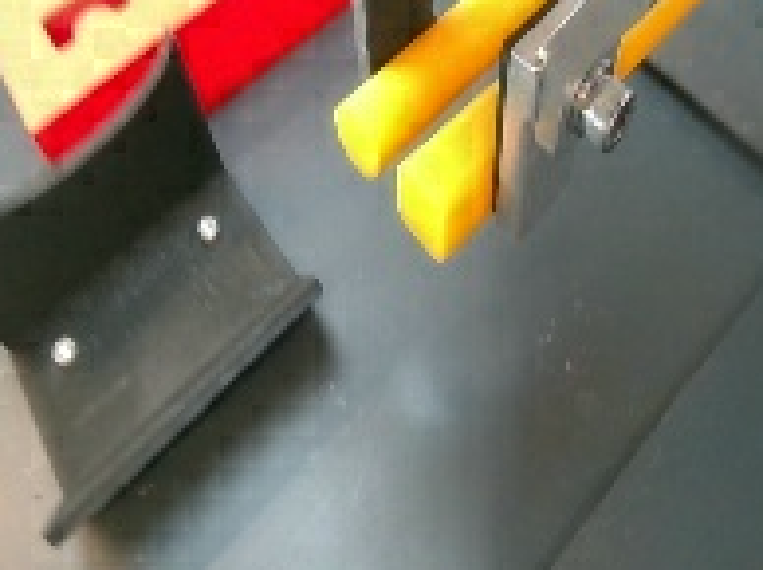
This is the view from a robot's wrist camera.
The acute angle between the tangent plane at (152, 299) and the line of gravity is 89°.
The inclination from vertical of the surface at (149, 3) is 90°.
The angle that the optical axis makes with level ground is 59°.
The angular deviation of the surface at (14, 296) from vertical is 1°.
